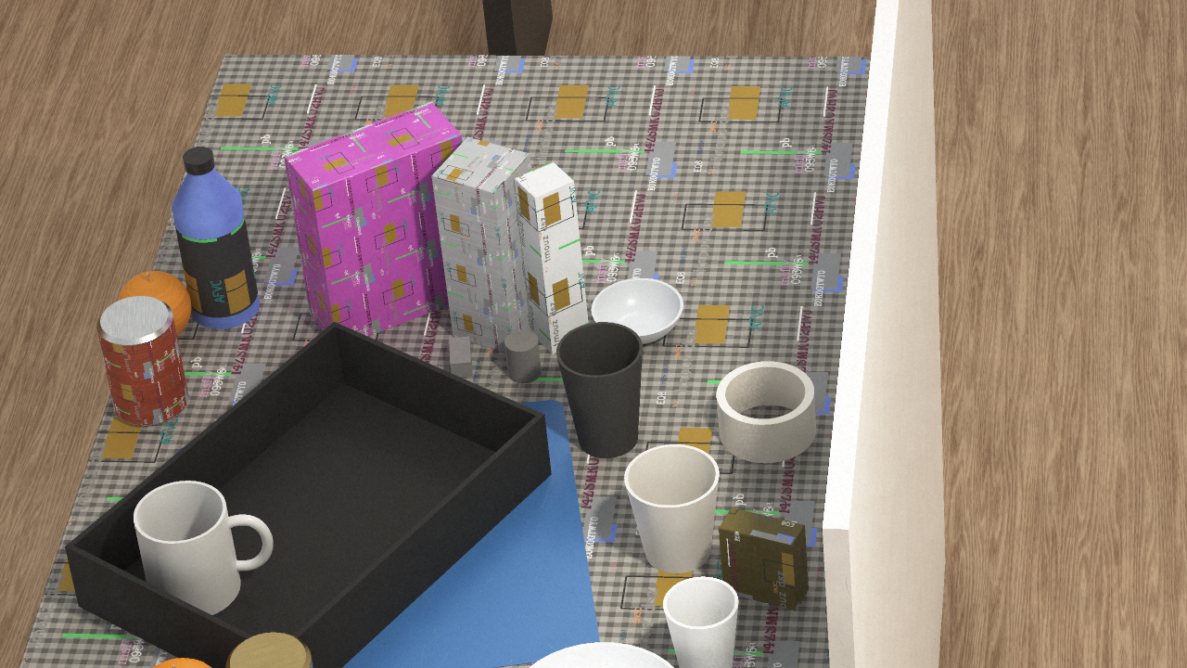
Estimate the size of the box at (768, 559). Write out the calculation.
True size: about 8.0 cm
Endpoints: (720, 548), (807, 569)
Apparent size = sqrt((807 - 720)^2 + (569 - 548)^2) = 89 px
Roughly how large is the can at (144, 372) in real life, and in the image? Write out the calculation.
True size: about 12.7 cm
Endpoints: (130, 297), (155, 424)
Apparent size = sqrt((155 - 130)^2 + (424 - 297)^2) = 129 px
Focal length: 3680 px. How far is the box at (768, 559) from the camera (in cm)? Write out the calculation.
Distance from the camera = focal length * true size / apparent size = 3680 * 8.0 / 89 = 330.8 cm
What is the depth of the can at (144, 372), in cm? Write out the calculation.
Distance from the camera = focal length * true size / apparent size = 3680 * 12.7 / 129 = 362.3 cm
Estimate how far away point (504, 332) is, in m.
3.613
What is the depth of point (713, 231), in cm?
375.5
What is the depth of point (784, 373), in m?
3.506
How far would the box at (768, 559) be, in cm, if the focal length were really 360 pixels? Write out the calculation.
Distance from the camera = focal length * true size / apparent size = 360 * 8.0 / 89 = 32.4 cm
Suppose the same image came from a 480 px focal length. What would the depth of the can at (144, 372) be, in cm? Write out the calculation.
Distance from the camera = focal length * true size / apparent size = 480 * 12.7 / 129 = 47.3 cm
